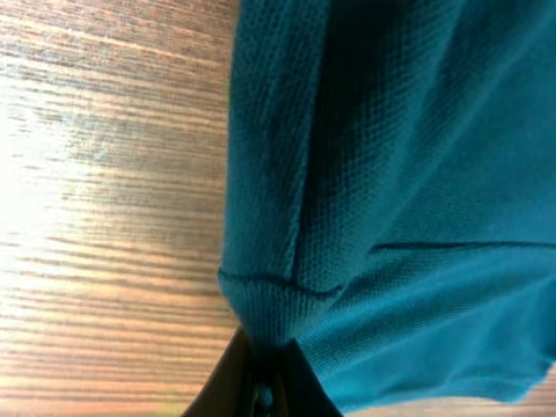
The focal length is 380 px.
closer: the blue fabric @ <278, 289> or point <460, 302>	blue fabric @ <278, 289>
depth of point <2, 382> (inches)	5.9
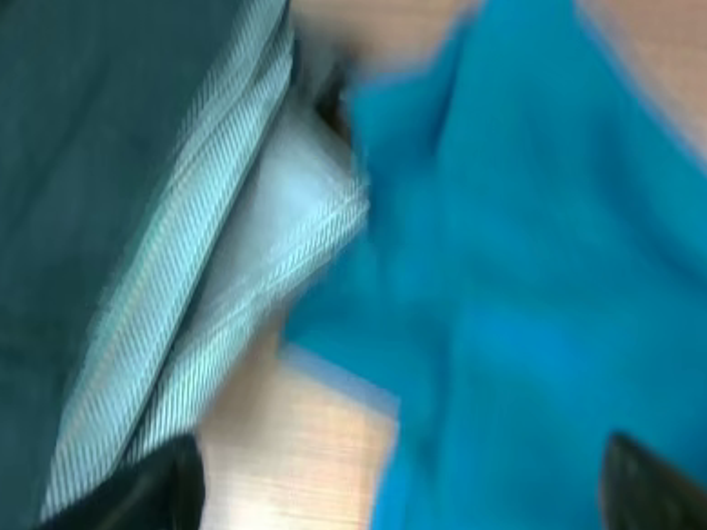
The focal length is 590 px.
closer: the blue shirt @ <644, 323> or point <200, 22>	point <200, 22>
depth of point <238, 195> (inches)	9.3
